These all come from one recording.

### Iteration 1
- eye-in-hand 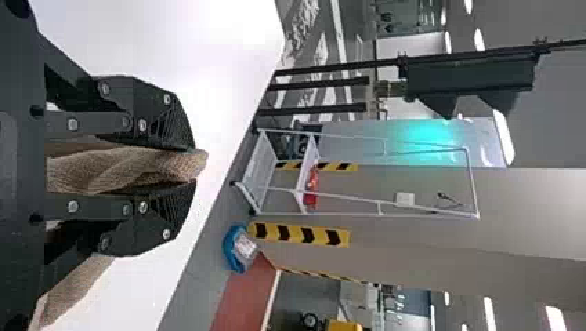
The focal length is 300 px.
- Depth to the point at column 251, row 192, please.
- Estimated at 2.24 meters.
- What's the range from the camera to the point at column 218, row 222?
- The point at column 218, row 222 sits about 2.00 meters away.
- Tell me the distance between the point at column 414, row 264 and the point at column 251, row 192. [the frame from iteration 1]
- Approximately 1.28 meters.

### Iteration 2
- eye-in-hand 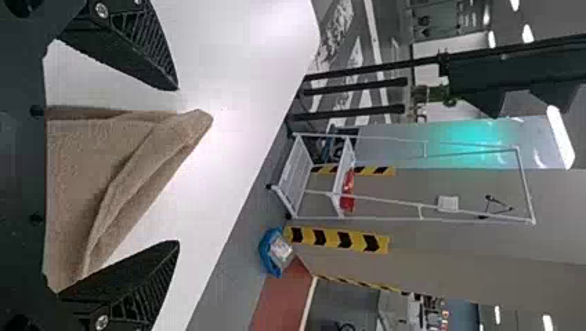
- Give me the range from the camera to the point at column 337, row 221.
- I'd estimate 2.22 meters.
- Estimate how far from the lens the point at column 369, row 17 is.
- Roughly 4.89 meters.
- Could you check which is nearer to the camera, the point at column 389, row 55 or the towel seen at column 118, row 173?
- The towel seen at column 118, row 173 is nearer.
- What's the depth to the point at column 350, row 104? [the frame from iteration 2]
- The point at column 350, row 104 sits about 4.00 meters away.

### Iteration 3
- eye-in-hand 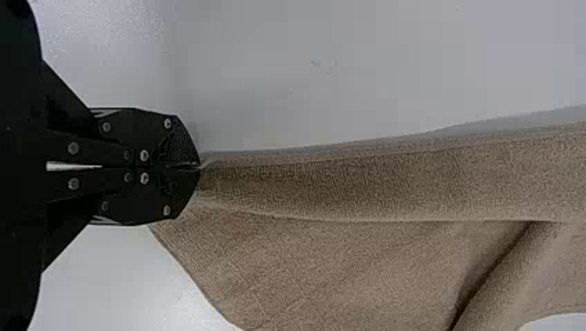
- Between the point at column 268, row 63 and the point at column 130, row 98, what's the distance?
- Estimated: 0.11 meters.
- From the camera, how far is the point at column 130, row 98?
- It's 0.24 meters away.
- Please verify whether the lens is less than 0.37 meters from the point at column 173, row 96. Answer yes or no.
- Yes.
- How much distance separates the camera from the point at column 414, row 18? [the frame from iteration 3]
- About 0.24 meters from the camera.
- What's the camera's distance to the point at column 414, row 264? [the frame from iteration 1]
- Approximately 2.11 meters.

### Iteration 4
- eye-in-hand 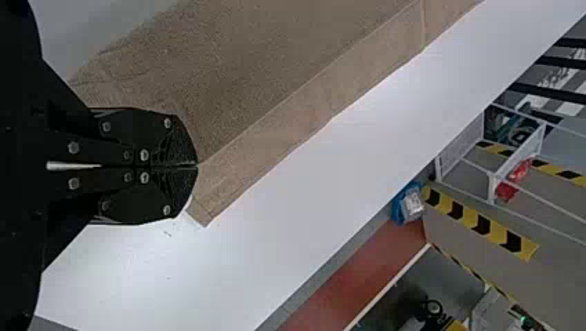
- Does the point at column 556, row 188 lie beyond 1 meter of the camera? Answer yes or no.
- Yes.
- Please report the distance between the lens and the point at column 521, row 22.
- Estimated at 0.59 meters.
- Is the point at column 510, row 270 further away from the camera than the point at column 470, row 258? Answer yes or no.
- No.
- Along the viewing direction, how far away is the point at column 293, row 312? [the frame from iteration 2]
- I'd estimate 2.52 meters.

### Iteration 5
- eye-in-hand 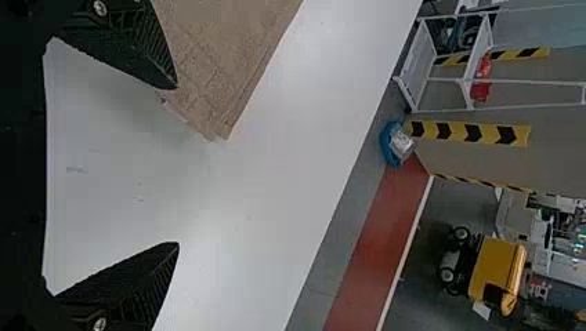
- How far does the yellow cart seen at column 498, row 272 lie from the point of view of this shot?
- Estimated at 3.18 meters.
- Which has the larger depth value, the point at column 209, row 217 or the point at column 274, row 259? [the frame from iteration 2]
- The point at column 274, row 259 is the more distant one.
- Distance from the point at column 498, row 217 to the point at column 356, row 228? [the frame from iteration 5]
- They're about 4.84 meters apart.
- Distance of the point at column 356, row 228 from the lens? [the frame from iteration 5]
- The depth is 2.06 meters.
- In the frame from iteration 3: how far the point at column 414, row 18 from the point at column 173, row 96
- approx 0.20 meters
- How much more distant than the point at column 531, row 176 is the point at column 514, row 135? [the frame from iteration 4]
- It's 0.32 meters deeper.
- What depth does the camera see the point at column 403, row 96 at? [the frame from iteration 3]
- Approximately 0.25 meters.
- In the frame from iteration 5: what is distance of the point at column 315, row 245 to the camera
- Somewhere near 0.44 meters.
